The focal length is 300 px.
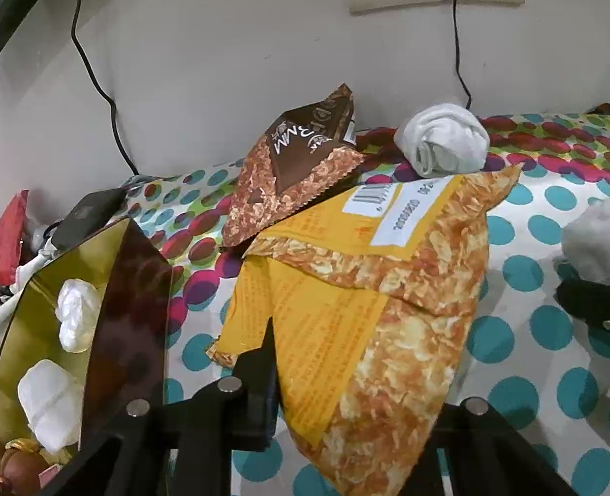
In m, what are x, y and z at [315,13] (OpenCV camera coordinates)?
(0.009, -0.204, 0.204)

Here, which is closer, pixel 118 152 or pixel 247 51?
pixel 247 51

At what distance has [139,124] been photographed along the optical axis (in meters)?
0.303

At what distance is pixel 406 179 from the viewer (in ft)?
0.688

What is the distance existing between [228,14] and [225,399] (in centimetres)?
29.3

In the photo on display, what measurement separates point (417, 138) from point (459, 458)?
0.180 m

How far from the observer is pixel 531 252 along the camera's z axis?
0.135 m

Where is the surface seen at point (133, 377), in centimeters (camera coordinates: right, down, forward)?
(-9.0, 6.8, 12.9)

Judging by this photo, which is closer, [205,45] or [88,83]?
[205,45]

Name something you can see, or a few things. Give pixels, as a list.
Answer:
- yellow bag [360,274]
- open gold box [40,299]

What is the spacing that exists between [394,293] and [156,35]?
321 mm

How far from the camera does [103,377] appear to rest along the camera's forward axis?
0.108 metres

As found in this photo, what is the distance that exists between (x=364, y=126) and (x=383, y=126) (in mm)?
19

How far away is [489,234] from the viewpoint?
154 millimetres

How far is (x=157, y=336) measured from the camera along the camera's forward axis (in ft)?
0.550

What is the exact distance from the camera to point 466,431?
58 mm

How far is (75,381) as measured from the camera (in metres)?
0.133

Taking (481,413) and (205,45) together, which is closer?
(481,413)
